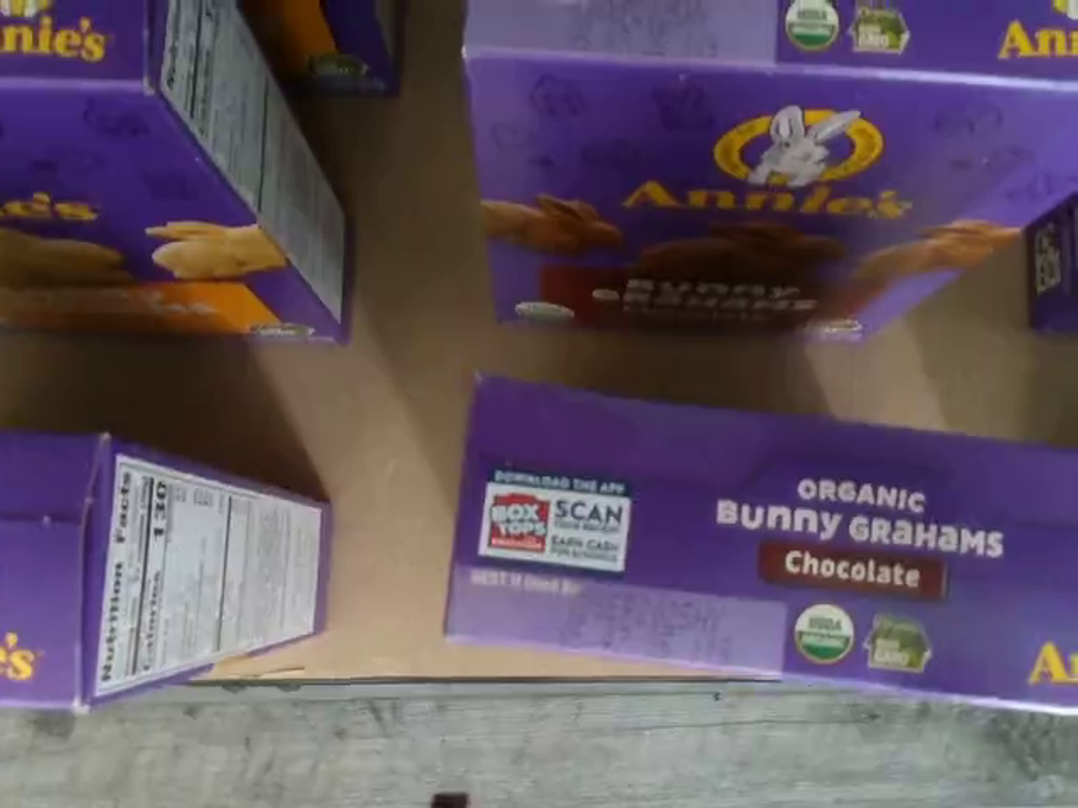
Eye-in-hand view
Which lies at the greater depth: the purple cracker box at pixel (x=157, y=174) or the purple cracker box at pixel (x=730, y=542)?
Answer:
The purple cracker box at pixel (x=157, y=174).
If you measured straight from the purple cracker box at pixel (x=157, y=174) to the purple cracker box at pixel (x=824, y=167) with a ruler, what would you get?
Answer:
About 14.7 centimeters.
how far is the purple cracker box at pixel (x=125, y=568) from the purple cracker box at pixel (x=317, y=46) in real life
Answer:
About 23.0 centimeters.
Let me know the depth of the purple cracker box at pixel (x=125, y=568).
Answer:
About 18.2 centimeters.
